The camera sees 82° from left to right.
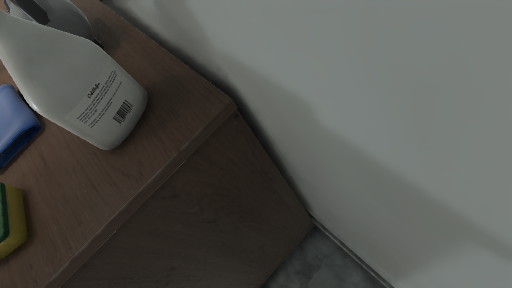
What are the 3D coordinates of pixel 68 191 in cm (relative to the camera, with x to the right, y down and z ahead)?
(-25.8, 6.5, 40.4)

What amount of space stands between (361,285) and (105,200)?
0.874m

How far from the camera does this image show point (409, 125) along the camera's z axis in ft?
0.506

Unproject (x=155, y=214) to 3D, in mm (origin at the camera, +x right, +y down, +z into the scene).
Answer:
(-146, 102, 426)

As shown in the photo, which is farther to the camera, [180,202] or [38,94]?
[180,202]

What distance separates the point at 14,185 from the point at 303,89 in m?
0.472

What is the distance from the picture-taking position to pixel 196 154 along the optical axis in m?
0.414

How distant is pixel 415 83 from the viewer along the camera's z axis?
0.126 meters

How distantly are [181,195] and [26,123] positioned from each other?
0.921 ft

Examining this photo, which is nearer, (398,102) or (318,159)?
(398,102)

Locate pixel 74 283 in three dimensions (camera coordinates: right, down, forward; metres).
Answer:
(-0.242, 0.186, 0.391)

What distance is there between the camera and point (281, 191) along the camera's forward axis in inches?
27.33

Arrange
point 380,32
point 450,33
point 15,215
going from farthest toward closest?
point 15,215 > point 380,32 > point 450,33

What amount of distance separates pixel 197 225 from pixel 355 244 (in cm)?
43.0

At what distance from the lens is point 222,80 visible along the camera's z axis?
405 millimetres

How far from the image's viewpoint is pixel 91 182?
0.398 metres

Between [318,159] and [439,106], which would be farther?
[318,159]

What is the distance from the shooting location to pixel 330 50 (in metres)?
0.154

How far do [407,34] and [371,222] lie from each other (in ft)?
1.135

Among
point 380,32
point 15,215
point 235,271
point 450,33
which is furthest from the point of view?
point 235,271

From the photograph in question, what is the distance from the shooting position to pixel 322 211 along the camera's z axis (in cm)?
71.5

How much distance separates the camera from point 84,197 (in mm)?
390

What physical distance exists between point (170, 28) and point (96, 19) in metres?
0.305
